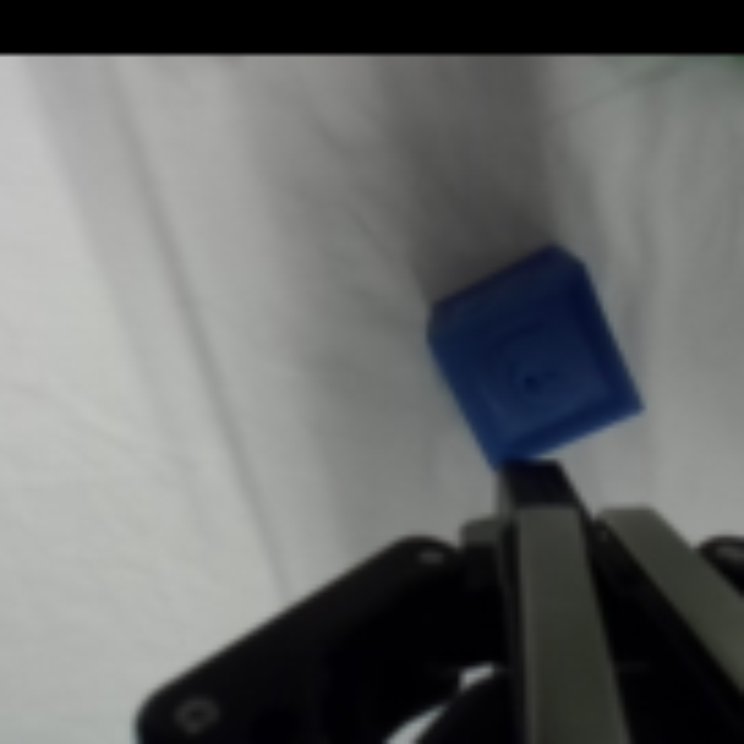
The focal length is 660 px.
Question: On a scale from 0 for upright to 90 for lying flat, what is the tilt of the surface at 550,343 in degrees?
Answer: 87 deg.

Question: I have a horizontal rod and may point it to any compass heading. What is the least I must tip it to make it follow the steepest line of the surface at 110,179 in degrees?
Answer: 0 deg.

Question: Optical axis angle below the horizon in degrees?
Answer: 74 deg.

